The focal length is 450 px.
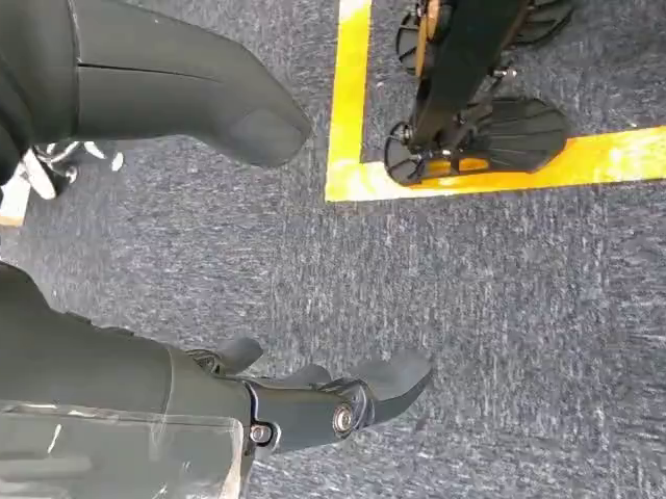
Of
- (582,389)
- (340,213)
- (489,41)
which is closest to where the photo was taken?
(489,41)

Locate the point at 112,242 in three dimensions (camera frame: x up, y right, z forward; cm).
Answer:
(1.7, -53.9, 107.2)

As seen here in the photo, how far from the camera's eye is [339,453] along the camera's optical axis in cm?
69.3

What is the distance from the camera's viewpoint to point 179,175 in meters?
0.985

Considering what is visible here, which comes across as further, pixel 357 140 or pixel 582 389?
pixel 357 140

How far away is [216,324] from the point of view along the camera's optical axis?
0.854m

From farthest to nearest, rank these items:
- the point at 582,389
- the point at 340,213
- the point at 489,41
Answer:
the point at 340,213, the point at 582,389, the point at 489,41

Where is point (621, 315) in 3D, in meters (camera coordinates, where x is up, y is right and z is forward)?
(-0.077, 0.335, 0.537)

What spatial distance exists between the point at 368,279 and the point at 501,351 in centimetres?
21.7

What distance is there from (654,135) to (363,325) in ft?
1.457

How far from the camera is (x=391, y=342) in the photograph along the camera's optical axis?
26.66 inches

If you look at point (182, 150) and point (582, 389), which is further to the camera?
point (182, 150)

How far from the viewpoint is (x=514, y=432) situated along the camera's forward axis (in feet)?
1.892

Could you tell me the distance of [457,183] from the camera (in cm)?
66.2

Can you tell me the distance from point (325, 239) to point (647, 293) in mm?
446

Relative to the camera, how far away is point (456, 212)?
65.6cm

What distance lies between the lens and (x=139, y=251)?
101.3 cm

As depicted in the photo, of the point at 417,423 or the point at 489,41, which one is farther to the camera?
the point at 417,423

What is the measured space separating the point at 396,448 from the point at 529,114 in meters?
0.496

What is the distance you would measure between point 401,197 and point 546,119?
222 mm

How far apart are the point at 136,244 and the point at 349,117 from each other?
583mm

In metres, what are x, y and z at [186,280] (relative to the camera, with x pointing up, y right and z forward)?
(-0.064, -0.304, 0.918)

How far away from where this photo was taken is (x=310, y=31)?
0.861 meters
